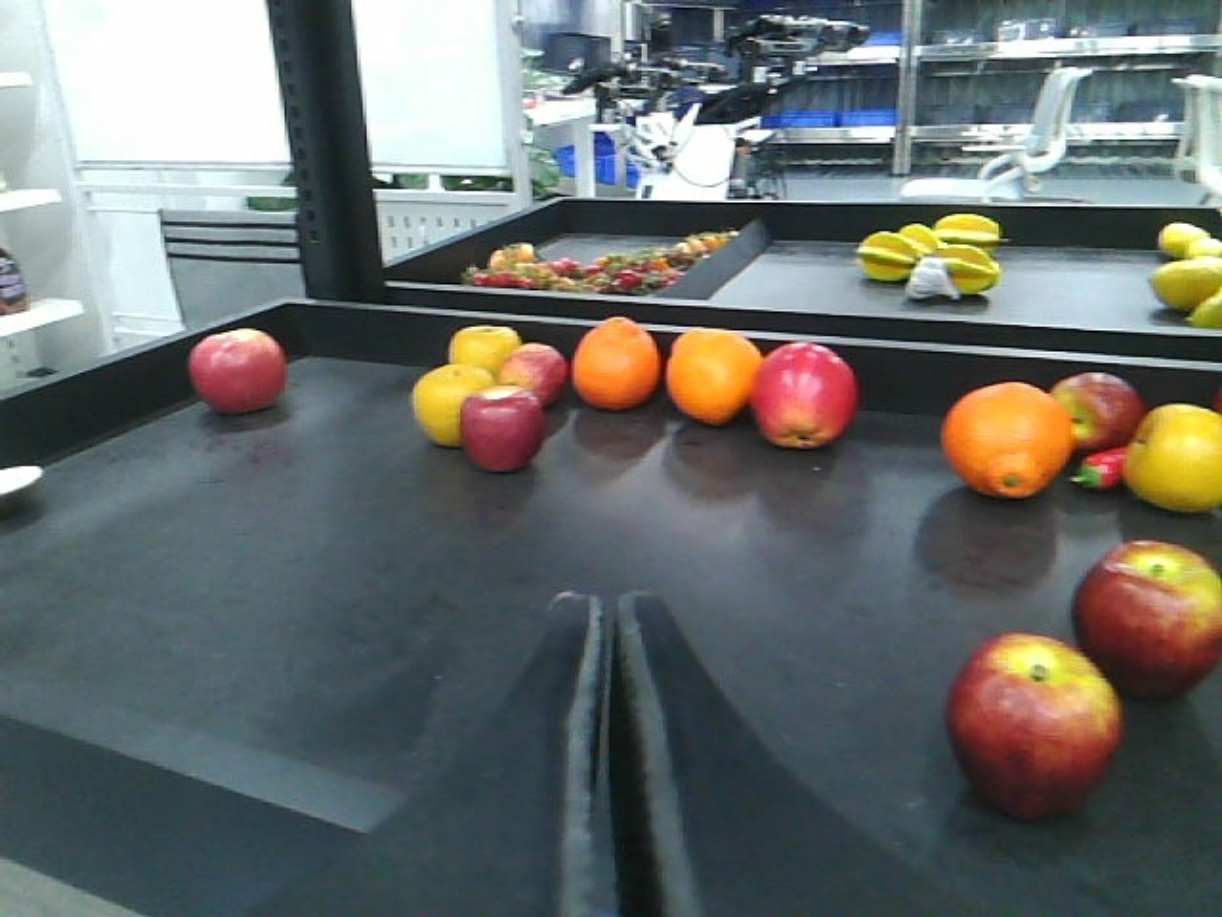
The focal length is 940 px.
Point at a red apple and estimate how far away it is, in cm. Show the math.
Position in the image: (1148, 602)
Opposite edges: (1147, 541), (1147, 696)
Span in pixels = 696 - 541 = 155 px
True span ≈ 8.4 cm
Depth = focal length * true span / span in pixels = 940 * 8.4 / 155 = 50.9 cm
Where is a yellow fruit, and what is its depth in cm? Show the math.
Position in the image: (1173, 459)
Opposite edges: (1172, 404), (1172, 509)
Span in pixels = 509 - 404 = 105 px
True span ≈ 8.0 cm
Depth = focal length * true span / span in pixels = 940 * 8.0 / 105 = 71.6 cm
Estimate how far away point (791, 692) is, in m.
0.55
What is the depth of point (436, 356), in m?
1.16
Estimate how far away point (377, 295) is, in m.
1.26
